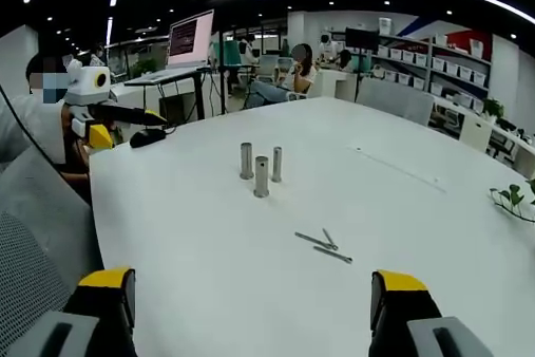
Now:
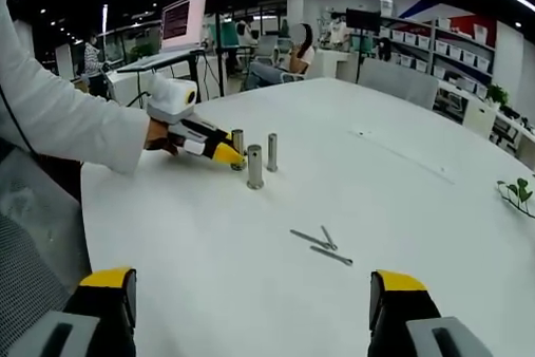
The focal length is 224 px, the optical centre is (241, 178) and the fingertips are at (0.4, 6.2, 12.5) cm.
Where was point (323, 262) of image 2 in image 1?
[325, 262]
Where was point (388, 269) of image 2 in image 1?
[389, 270]
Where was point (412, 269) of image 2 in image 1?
[407, 268]
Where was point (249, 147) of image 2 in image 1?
[257, 158]
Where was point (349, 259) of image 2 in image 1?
[349, 257]
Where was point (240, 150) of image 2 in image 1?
[248, 161]
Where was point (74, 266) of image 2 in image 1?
[82, 266]
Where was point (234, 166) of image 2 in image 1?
[242, 176]
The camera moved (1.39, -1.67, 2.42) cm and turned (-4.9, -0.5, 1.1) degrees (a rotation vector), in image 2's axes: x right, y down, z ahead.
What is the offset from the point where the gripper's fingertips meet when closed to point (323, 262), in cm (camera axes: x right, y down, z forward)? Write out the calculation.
In image 1: (325, 262)
Lens distortion: noticeable, but triangulation still works here
Corrected for the turn = (325, 262) rotated by (4.9, 0.5, -1.1) degrees = (326, 239)
Shift in y = 239 - 262 = -23 px
Pixels from centre = 239 - 178 = 61 px
Depth = (focal length × move down - pixels from centre × move ahead) / shift = (224 × (-1.67) - 61 × 2.42) / (-23) = (-374.08 - 147.62) / (-23) = -521.7 / (-23) = 22.7 cm
Right of the camera ≈ 9.2 cm
Down from the camera ≈ 9.5 cm
From the fingertips = (right, down, depth) - fingertips = (9.2, 9.5, 22.7) - (0.4, 6.2, 12.5) = (8.8, 3.3, 10.2) cm
If I closed now, would that point be between the fingertips? no
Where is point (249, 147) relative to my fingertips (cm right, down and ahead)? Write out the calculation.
In image 1: (257, 158)
Lens distortion: too large to triangulate
Estimated depth ≈ 30.8 cm
Right of the camera = (x - centre x) × depth / focal length = (249 - 241) × 30.8 / 224 = 1.1 cm
Down from the camera = (y - centre y) × depth / focal length = (147 - 178) × 30.8 / 224 = -4.3 cm
From the fingertips = (right, down, depth) - fingertips = (1.1, -4.3, 30.8) - (0.4, 6.2, 12.5) = (0.7, -10.5, 18.3) cm
If I closed now, would that point be between the fingertips? no
